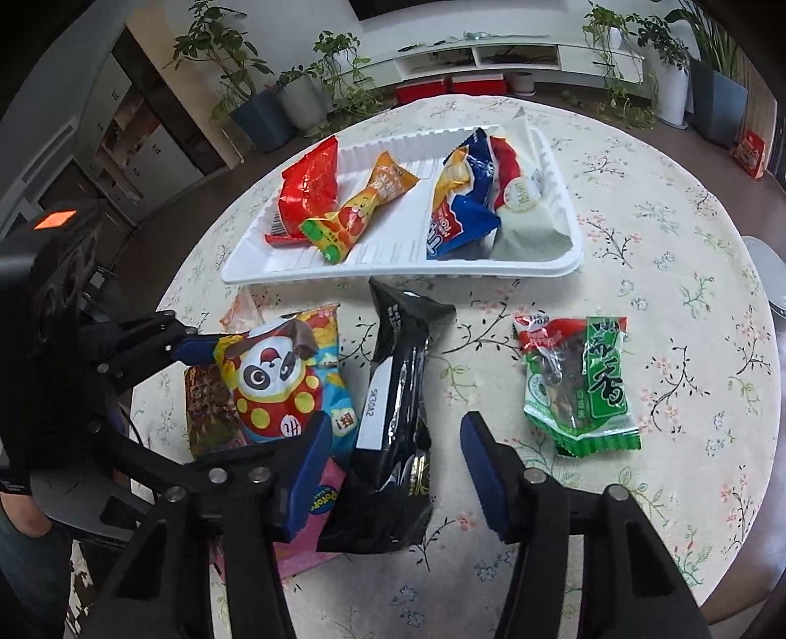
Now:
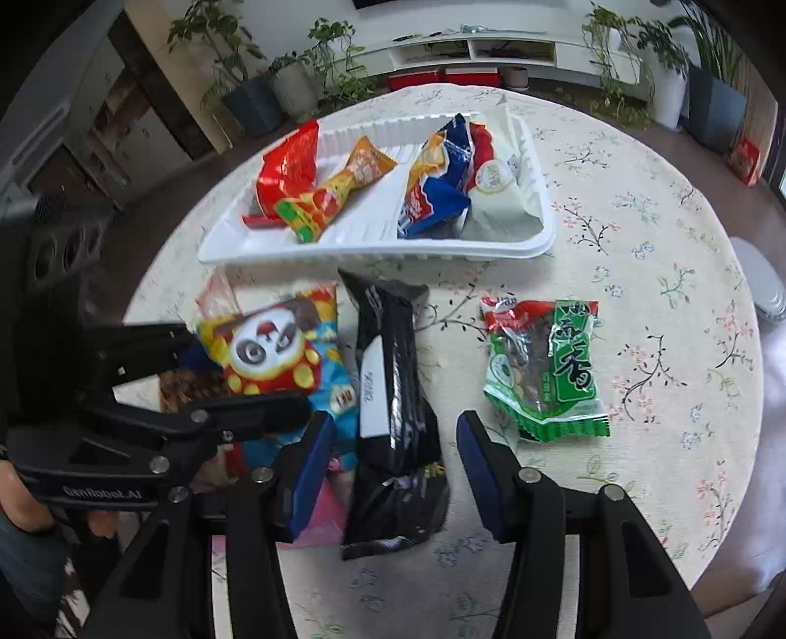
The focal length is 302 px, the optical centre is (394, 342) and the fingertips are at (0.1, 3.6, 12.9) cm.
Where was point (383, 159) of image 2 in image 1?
[405, 176]
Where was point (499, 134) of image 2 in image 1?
[520, 148]
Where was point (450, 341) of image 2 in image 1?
[485, 361]
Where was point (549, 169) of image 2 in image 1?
[570, 181]
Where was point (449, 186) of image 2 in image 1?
[476, 204]
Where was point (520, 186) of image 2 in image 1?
[546, 202]
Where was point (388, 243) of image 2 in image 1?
[418, 263]
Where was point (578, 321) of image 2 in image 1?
[609, 338]
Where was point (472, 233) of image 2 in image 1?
[503, 252]
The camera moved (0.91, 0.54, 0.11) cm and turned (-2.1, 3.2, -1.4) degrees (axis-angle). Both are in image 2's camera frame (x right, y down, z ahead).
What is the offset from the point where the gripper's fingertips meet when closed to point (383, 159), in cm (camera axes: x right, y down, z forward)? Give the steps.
Same point in image 1: (405, 176)
Lens distortion: too large to triangulate
Estimated depth: about 21.7 cm
Right of the camera: about -0.9 cm
Down from the camera: about -15.0 cm
Offset = (right, down, depth) - fingertips = (-0.9, -15.0, 21.7) - (0.1, 3.6, 12.9) = (-1.0, -18.6, 8.8) cm
Between the fingers? no
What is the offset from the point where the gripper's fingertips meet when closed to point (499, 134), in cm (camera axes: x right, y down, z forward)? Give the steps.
Same point in image 1: (520, 148)
Lens distortion: too large to triangulate
Estimated depth: about 16.5 cm
Right of the camera: about 7.4 cm
Down from the camera: about -14.5 cm
Offset = (right, down, depth) - fingertips = (7.4, -14.5, 16.5) - (0.1, 3.6, 12.9) = (7.3, -18.1, 3.6) cm
Between the fingers? no
